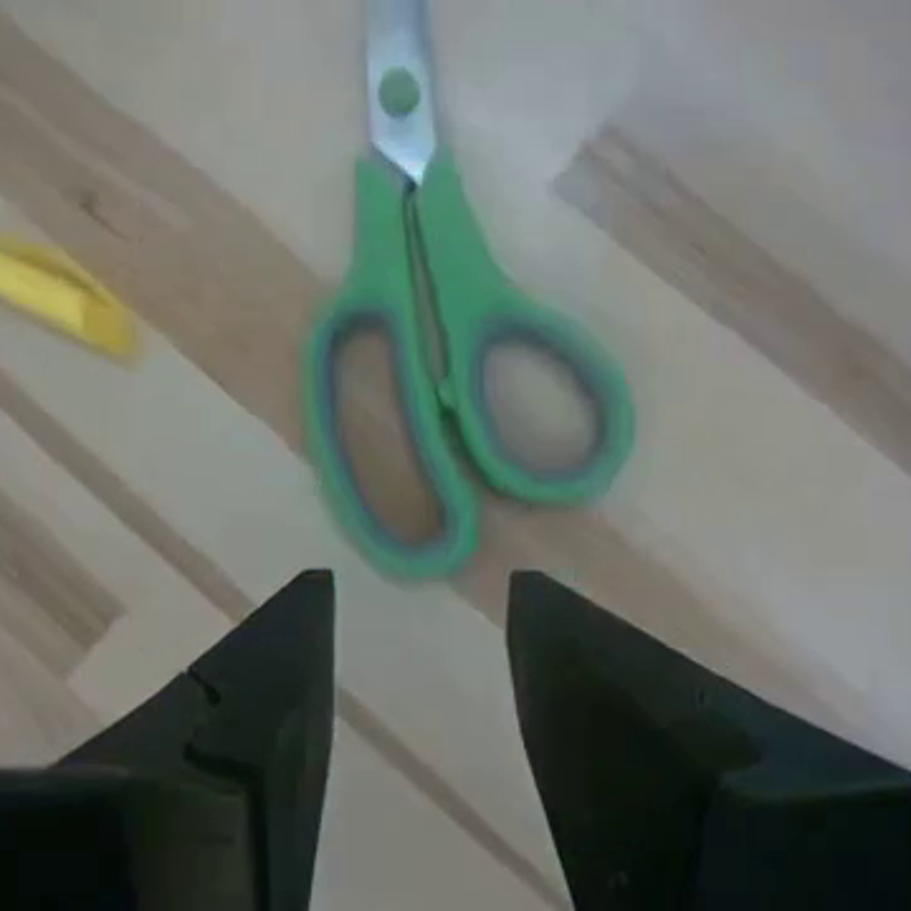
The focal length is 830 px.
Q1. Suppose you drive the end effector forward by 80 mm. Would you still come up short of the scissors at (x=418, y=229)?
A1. Yes.

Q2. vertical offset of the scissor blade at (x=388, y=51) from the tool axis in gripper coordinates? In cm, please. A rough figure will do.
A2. Shift 8 cm up.

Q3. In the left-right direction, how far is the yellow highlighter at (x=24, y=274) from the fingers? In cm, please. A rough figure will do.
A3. My estimate is 9 cm left.

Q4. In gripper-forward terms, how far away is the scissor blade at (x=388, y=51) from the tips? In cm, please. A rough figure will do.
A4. Around 14 cm to go.

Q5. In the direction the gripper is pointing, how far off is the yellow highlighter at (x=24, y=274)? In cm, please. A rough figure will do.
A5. That'd be 12 cm.

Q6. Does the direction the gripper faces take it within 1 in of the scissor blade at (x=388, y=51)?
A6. No.

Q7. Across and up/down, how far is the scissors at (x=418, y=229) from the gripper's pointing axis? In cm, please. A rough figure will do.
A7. It's 1 cm right and 4 cm up.

